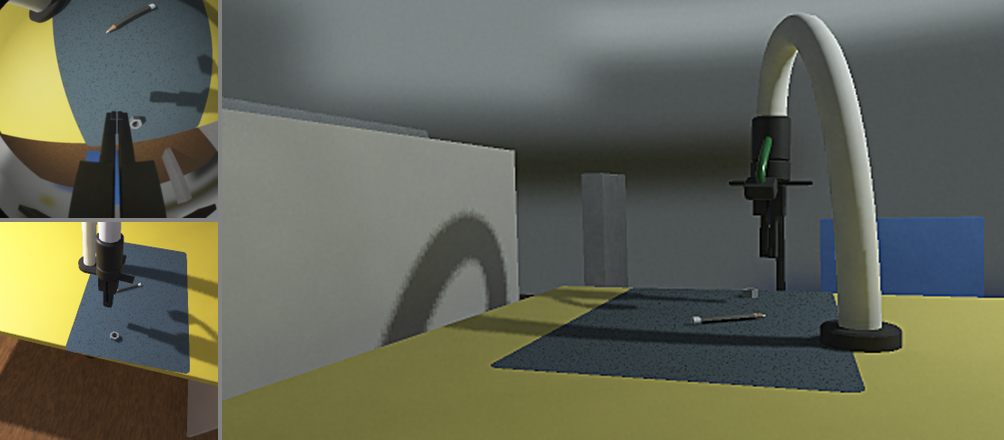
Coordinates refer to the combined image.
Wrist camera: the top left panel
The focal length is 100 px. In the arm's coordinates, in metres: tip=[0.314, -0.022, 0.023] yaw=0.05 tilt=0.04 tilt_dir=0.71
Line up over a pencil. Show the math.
Pencil: pixel (131, 16)
Going straight down, the gripper lands at: (115, 96)
Gap right in the picture ≈ 0.027 m
Gap up in the picture ≈ 0.154 m
Picture right, in the arm's axes = (cos(yaw), sin(yaw)) = (cos(0.05), sin(0.05)) = (0.999, 0.050)
Picture up, in the arm's axes = (-sin(yaw), cos(yaw)) = (-0.050, 0.999)
Move = gap right × picture right + gap up × picture up = 0.027 × (0.999, 0.050) + 0.154 × (-0.050, 0.999) = (0.019, 0.155) m
Goal = tip + move = (0.314, -0.022) + (0.019, 0.155) = (0.333, 0.133) m
Distance to move = √(0.019² + 0.155²) = 0.156 m
Lined up to begin with (within 0.02 m)? 0.156 ≥ 0.02, so no
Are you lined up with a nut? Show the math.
Nut: pixel (136, 124)
Going straight down, the gripper lands at: (115, 96)
Gap right in the picture ≈ 0.048 m
Gap up in the picture ≈ -0.067 m
Picture right, in the arm's axes = (cos(yaw), sin(yaw)) = (cos(0.05), sin(0.05)) = (0.999, 0.050)
Picture up, in the arm's axes = (-sin(yaw), cos(yaw)) = (-0.050, 0.999)
Move = gap right × picture right + gap up × picture up = 0.048 × (0.999, 0.050) + (-0.067) × (-0.050, 0.999) = (0.051, -0.065) m
Goal = tip + move = (0.314, -0.022) + (0.051, -0.065) = (0.365, -0.087) m
Distance to move = √(0.051² + (-0.065)²) = 0.083 m
Lined up (within 0.02 m)? 0.083 ≥ 0.02, so no
